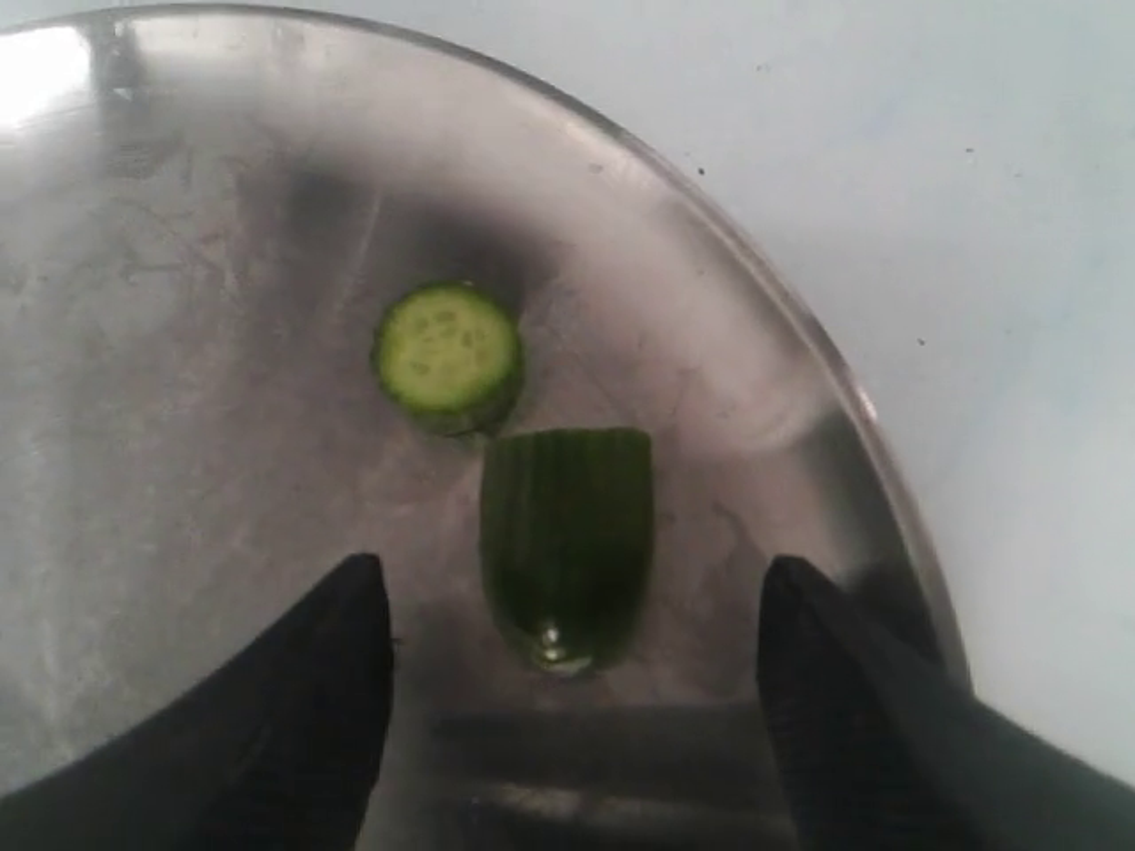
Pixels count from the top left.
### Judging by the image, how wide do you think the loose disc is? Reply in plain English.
Just about 1.0 inches.

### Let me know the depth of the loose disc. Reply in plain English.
Roughly 5.3 inches from the viewpoint.

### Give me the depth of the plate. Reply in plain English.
It's roughly 5.7 inches from the lens.

